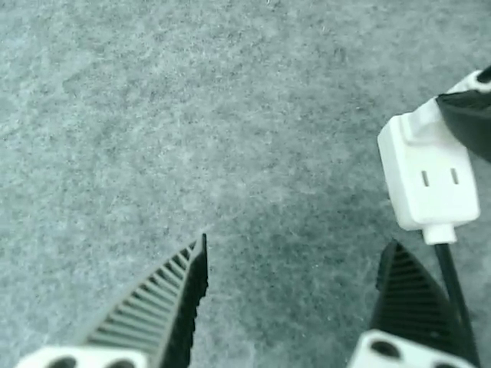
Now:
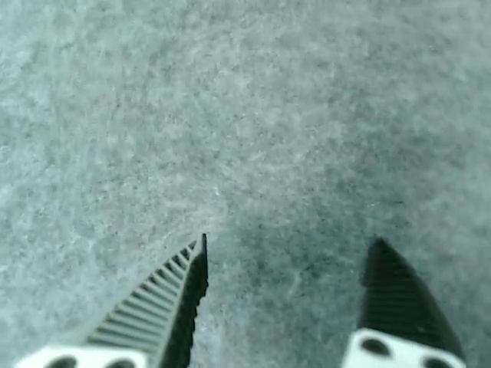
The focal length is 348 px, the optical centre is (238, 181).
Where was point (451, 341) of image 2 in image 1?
on the gripper
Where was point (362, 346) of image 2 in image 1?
on the gripper
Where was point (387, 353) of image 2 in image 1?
on the gripper
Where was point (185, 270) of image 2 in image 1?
on the gripper
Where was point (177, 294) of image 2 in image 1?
on the gripper
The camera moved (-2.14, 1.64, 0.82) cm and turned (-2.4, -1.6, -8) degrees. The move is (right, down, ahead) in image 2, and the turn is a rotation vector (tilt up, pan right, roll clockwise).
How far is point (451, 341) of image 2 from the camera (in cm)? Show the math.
Same point in image 1: it moves with the camera, so can't triangulate
Depth ~ 7.6 cm
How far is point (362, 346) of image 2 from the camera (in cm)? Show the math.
Same point in image 1: it moves with the camera, so can't triangulate
Depth ~ 7.2 cm
